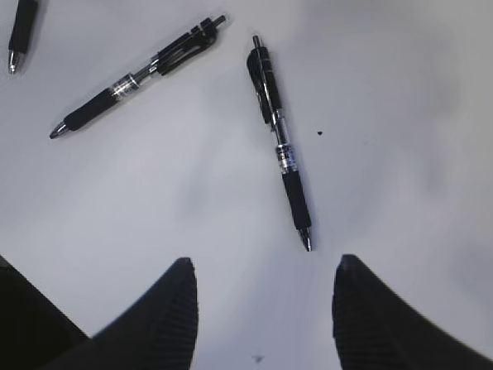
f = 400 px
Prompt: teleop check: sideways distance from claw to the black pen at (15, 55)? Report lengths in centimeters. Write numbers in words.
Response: Left by seventeen centimetres

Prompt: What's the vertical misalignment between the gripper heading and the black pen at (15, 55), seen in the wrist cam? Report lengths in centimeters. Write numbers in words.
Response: Up by four centimetres

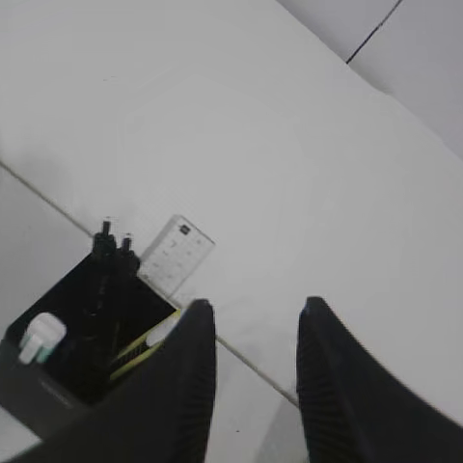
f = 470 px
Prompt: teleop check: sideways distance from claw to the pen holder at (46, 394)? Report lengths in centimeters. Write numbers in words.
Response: Left by eleven centimetres

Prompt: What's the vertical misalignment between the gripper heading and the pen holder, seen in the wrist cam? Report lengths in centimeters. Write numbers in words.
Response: Down by twelve centimetres

